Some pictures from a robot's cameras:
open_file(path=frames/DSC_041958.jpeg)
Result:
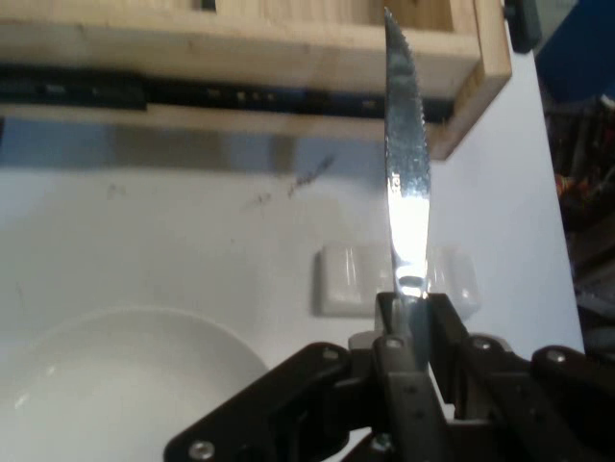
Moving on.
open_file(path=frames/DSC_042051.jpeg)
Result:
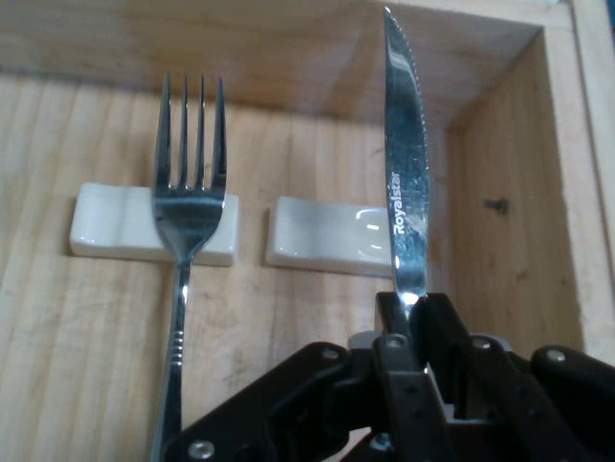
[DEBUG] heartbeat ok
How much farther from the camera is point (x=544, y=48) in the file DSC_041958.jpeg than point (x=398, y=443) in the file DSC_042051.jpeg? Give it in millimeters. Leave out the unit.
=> 1073
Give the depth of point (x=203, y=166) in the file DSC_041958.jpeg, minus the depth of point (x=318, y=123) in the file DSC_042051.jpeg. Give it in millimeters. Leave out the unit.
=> 86
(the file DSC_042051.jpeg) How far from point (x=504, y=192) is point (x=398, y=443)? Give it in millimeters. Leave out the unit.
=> 194
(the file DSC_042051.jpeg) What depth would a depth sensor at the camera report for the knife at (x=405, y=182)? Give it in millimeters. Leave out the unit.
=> 190
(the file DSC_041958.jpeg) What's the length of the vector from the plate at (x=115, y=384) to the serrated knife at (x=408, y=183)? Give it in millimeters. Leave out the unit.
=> 232
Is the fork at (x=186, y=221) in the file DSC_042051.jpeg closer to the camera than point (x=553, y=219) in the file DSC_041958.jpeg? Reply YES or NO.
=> YES
